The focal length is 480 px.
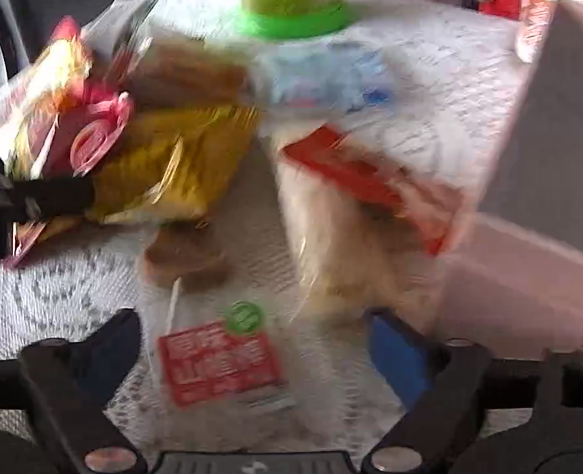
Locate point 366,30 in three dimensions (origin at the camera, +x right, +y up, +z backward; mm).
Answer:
(57, 151, -333)

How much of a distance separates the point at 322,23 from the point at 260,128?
0.410 ft

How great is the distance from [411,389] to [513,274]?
58 mm

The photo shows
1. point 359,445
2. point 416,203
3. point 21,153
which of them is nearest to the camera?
point 359,445

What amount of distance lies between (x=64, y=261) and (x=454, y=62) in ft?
0.88

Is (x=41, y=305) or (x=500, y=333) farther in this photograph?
(x=41, y=305)

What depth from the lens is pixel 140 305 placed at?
7.40 inches

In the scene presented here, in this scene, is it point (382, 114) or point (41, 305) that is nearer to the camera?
point (41, 305)

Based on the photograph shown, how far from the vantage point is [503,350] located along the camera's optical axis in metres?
0.16

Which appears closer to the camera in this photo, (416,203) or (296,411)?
(296,411)

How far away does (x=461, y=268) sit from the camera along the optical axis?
0.15 m

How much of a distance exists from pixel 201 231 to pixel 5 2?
892 millimetres

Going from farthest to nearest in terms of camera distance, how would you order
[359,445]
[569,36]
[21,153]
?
[569,36] > [21,153] > [359,445]

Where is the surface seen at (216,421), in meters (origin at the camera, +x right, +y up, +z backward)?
(-0.025, -0.063, -0.156)

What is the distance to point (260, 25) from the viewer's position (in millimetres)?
335

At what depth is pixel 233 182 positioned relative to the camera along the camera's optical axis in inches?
9.10

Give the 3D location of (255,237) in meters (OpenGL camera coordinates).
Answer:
(-0.015, 0.000, -0.209)

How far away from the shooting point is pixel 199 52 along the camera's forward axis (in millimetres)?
267

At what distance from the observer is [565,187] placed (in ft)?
0.71

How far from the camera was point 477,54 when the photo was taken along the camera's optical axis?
0.30 m

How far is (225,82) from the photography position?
0.25 m

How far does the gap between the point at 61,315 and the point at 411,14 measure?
1.078ft

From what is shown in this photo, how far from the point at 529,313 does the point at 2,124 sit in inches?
12.69
